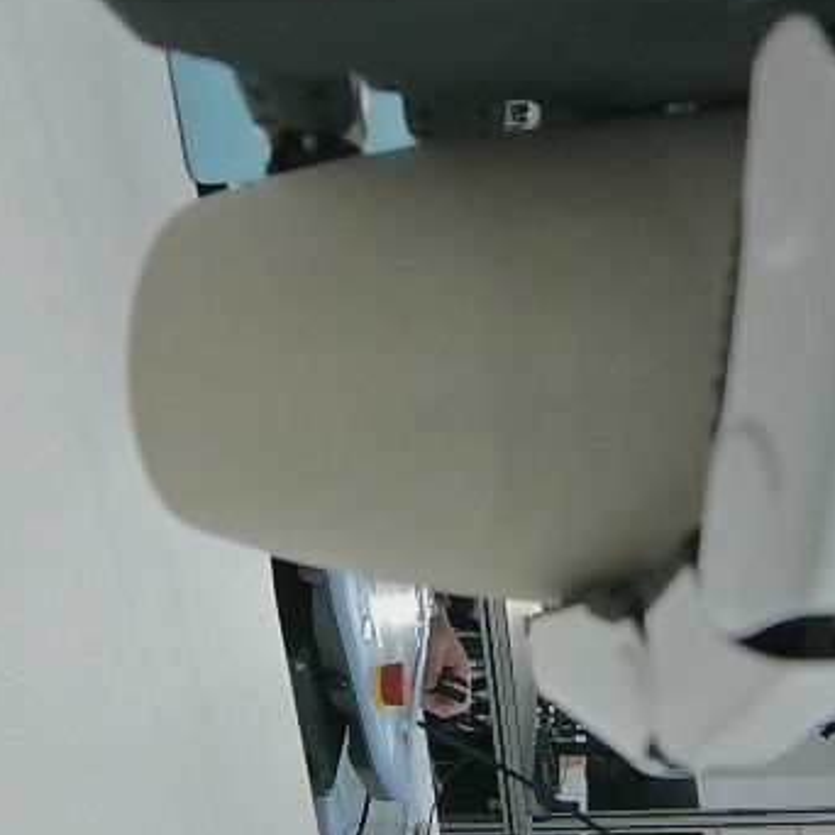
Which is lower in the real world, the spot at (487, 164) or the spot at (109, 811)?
The spot at (109, 811)

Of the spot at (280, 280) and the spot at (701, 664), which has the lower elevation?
The spot at (280, 280)

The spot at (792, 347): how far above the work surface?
About 0.196m

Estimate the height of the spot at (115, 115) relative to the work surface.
About 0.000m

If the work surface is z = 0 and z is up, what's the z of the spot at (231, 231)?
About 0.140m

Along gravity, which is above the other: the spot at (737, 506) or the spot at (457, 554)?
The spot at (737, 506)

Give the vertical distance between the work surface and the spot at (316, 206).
About 0.151m

